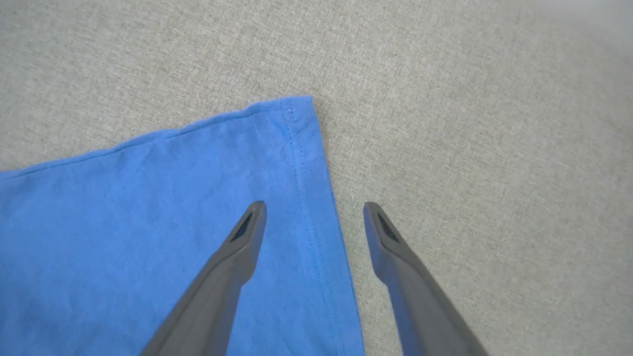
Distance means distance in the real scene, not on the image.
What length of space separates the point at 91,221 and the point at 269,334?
12.7 cm

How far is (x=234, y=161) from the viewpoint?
14.0cm

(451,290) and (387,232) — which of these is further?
(451,290)

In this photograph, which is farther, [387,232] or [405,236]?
[405,236]

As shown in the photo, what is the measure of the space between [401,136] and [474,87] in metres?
0.059

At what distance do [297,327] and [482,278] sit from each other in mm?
128

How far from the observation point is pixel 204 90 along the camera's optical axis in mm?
145

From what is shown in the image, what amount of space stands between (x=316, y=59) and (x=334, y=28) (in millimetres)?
23

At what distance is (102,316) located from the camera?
136 millimetres

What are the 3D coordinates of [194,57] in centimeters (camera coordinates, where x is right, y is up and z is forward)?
(-7.4, 8.3, 14.4)

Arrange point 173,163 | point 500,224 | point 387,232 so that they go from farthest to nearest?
point 500,224
point 173,163
point 387,232

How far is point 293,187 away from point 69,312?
5.96 inches

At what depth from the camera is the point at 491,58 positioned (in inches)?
6.20

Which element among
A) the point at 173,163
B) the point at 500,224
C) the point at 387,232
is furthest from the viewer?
the point at 500,224

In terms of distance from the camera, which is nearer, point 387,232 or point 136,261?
point 387,232

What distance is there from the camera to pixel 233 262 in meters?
0.075

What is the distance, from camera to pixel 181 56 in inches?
5.66

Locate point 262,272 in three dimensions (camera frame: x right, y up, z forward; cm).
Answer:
(-3.4, -4.8, 15.1)

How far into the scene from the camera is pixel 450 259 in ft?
0.524

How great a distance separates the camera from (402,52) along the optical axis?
0.153m

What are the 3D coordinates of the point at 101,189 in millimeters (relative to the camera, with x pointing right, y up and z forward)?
(-124, 4, 136)

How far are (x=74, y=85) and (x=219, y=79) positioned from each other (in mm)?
88

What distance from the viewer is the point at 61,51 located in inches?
5.49
